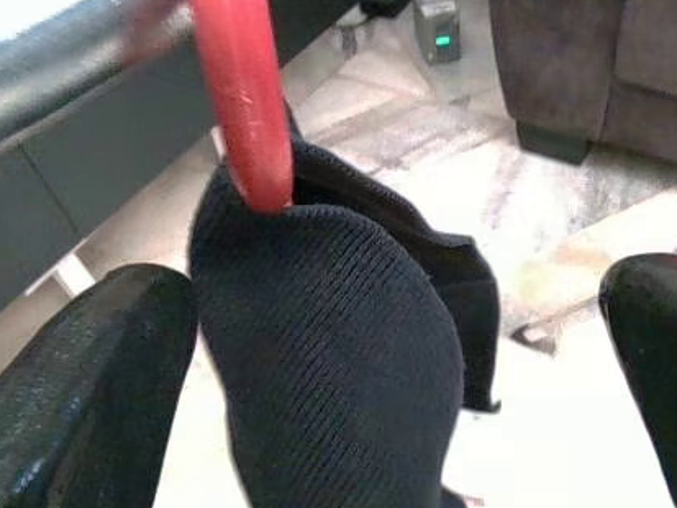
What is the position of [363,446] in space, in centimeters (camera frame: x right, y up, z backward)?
(0.4, -3.2, -11.1)

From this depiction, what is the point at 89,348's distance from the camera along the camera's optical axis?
0.072 meters

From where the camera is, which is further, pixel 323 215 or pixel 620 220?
pixel 620 220

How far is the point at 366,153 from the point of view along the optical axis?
126.0 centimetres

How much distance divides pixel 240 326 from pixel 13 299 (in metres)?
0.856

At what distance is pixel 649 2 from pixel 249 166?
3.032 feet

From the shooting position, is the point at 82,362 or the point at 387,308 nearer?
the point at 82,362

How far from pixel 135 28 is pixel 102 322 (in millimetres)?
35

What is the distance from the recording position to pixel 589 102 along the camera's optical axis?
3.277ft

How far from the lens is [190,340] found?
9.7cm

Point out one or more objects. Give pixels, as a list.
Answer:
- pink-red hanger hook (228, 46)

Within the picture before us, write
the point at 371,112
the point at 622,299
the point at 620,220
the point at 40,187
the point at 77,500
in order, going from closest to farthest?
the point at 77,500 < the point at 622,299 < the point at 40,187 < the point at 620,220 < the point at 371,112

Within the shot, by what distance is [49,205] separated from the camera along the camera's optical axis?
853 mm

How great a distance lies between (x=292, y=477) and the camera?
112mm

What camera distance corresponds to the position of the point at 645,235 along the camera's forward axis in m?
1.034

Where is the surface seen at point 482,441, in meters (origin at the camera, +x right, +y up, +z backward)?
(0.189, -0.246, -0.864)

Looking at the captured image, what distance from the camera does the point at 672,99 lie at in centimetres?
91.1

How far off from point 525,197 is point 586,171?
0.124m
